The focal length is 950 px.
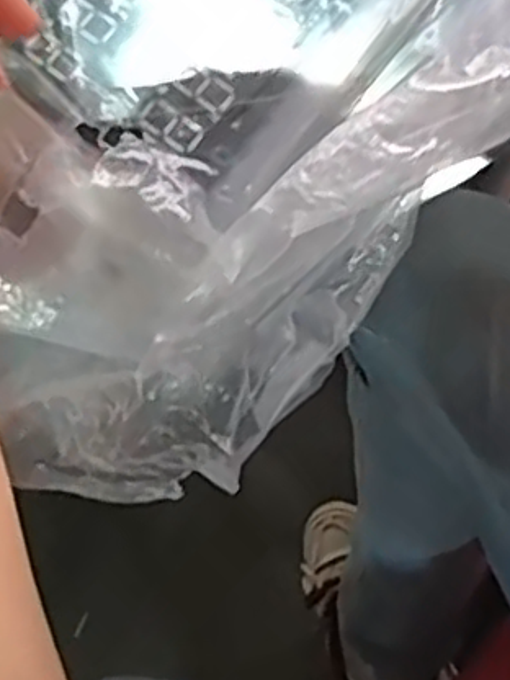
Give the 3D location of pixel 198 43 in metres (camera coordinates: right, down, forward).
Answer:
(-0.021, -0.108, 0.334)

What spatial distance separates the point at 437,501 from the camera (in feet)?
2.00

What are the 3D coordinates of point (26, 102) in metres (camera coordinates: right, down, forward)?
(-0.081, -0.084, 0.326)

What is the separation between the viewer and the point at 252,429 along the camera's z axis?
0.31 meters

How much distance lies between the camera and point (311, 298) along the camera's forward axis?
0.31 metres

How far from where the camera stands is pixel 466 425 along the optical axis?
1.769ft

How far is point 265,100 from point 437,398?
0.893 ft

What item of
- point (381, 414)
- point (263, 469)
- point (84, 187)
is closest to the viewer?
point (84, 187)

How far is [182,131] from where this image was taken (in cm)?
32.1

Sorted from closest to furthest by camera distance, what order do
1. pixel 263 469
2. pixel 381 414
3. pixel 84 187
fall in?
1. pixel 84 187
2. pixel 381 414
3. pixel 263 469

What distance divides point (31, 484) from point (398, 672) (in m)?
0.52

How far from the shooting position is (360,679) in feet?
2.54

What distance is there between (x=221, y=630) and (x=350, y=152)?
831 mm

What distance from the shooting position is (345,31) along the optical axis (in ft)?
1.09

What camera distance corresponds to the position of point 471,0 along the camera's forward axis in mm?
346

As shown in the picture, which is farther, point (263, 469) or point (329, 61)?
point (263, 469)

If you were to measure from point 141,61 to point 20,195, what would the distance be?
66 mm

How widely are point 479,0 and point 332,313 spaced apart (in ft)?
0.44

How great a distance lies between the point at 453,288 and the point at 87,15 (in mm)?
281

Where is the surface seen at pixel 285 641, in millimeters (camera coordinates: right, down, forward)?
(32, 318, 1058)

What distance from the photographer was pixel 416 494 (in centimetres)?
62.1

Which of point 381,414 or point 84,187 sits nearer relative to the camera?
point 84,187
